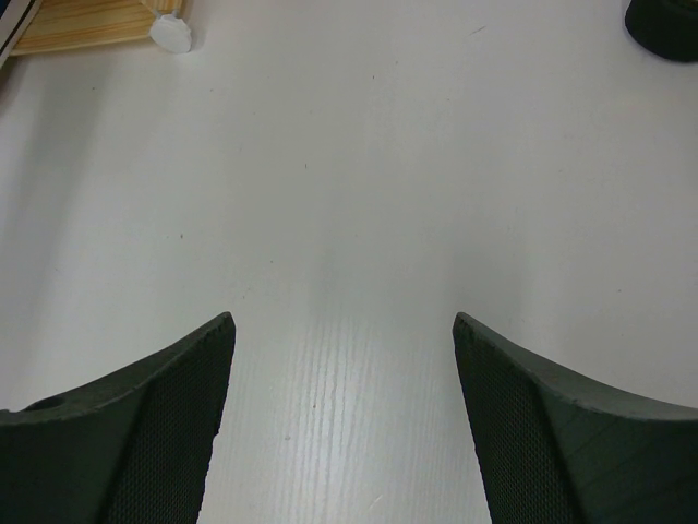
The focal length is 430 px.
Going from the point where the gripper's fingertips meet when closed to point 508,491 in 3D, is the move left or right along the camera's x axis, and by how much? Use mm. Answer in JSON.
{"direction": "right", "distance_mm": 39}

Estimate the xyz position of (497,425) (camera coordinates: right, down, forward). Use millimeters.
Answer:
(37, 39, 103)

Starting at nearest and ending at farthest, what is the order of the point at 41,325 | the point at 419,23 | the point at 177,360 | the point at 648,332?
the point at 177,360 → the point at 648,332 → the point at 419,23 → the point at 41,325

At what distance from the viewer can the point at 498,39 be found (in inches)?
12.12

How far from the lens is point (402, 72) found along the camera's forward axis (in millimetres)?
326

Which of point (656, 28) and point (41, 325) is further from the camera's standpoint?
point (41, 325)

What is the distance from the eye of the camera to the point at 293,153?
0.338 meters

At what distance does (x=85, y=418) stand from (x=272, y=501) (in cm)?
25.1

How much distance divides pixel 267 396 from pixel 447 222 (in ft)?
0.565

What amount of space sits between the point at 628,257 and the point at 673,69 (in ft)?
0.415

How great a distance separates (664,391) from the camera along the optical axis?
228 millimetres

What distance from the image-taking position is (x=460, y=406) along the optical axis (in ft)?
0.844

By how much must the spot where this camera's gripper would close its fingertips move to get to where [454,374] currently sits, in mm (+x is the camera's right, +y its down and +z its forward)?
(68, 48, 114)

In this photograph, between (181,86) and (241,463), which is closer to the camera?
(241,463)

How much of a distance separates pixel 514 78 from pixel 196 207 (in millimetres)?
263

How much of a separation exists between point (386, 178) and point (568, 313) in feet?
0.488

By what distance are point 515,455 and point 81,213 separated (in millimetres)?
425

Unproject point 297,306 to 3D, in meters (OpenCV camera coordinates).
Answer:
(-0.036, 0.031, 0.306)

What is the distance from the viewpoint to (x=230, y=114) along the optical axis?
0.368 metres

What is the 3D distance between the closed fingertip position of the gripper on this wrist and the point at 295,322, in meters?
0.160

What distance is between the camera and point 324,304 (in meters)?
0.300

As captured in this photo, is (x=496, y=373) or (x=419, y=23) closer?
(x=496, y=373)

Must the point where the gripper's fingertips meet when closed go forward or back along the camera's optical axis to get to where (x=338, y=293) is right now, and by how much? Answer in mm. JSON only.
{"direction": "forward", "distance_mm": 150}

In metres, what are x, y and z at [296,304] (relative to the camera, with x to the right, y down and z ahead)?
(-0.036, 0.029, 0.306)

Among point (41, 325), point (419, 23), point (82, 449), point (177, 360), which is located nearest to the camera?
point (82, 449)

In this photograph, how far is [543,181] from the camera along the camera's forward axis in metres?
0.274

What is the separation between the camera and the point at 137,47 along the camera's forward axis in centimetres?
42.7
